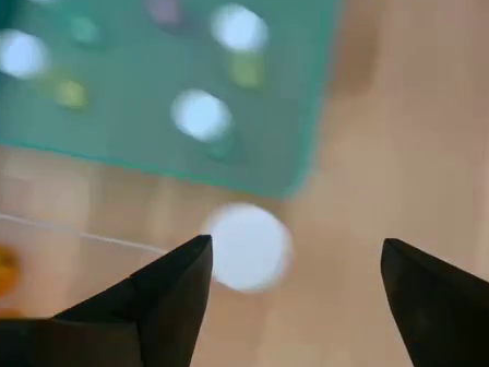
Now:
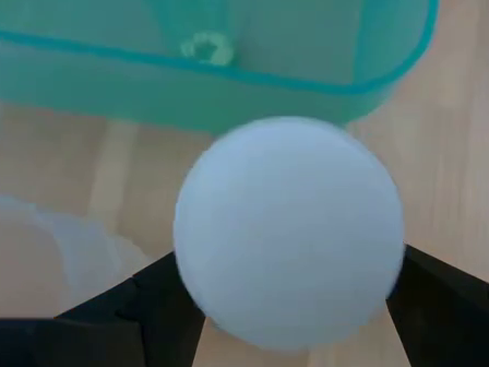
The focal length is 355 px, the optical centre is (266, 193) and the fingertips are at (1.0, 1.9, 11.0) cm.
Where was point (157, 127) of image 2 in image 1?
[192, 183]
